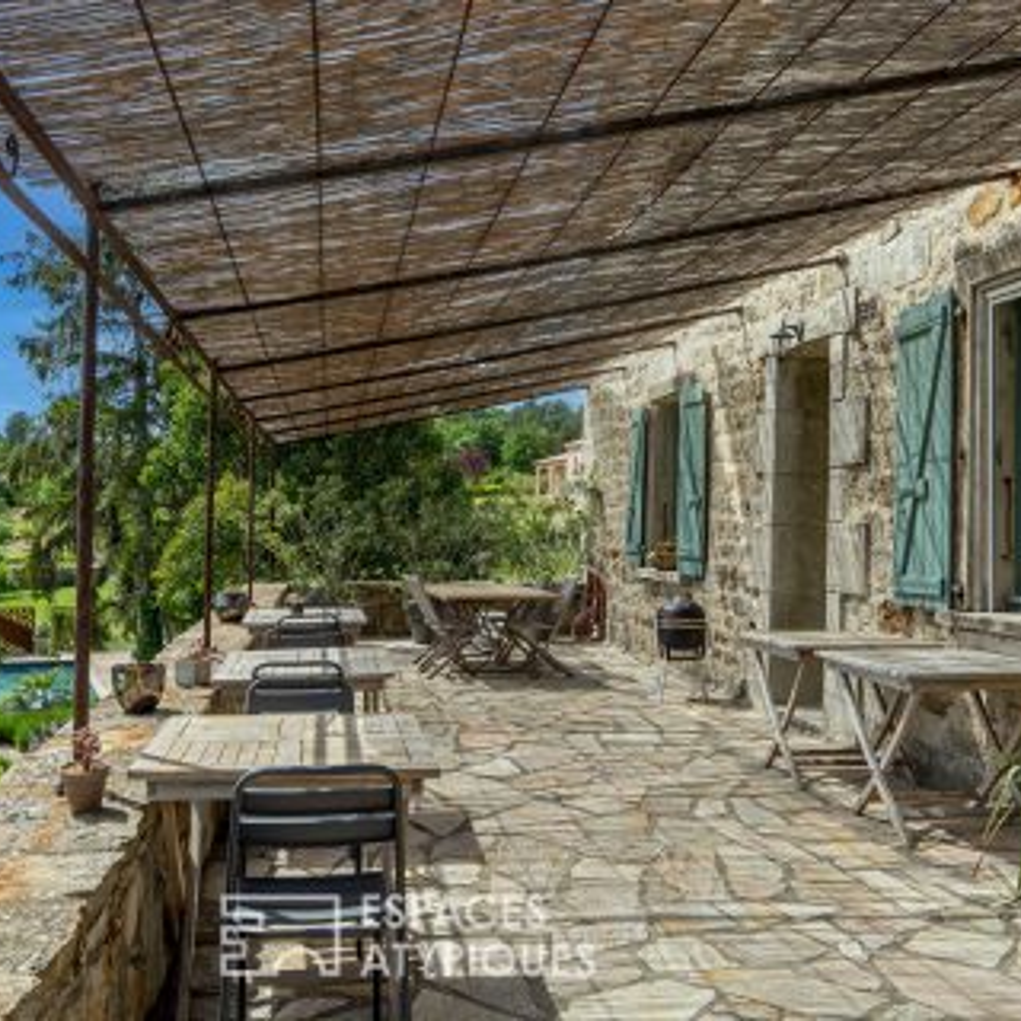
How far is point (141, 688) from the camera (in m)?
4.666
